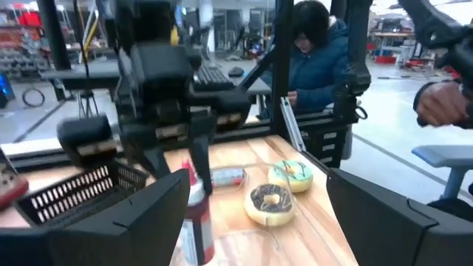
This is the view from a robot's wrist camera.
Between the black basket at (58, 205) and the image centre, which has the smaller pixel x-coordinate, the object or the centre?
the object
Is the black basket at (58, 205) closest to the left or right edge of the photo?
left
